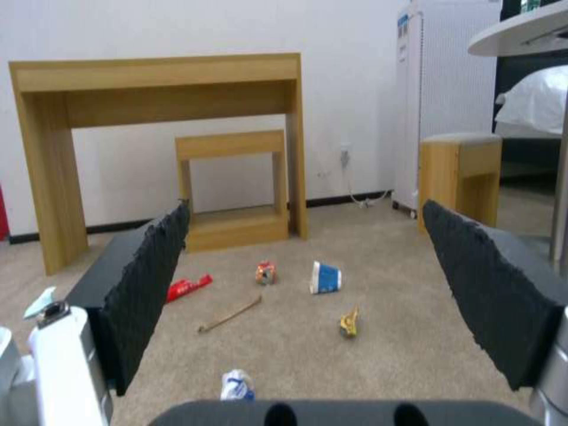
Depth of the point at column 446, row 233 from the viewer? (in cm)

10.6

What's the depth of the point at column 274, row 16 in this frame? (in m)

2.078

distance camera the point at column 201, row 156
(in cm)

151.0

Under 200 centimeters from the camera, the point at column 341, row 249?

yes

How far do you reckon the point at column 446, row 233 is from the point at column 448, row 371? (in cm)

77.6

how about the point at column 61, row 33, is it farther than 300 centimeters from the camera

no

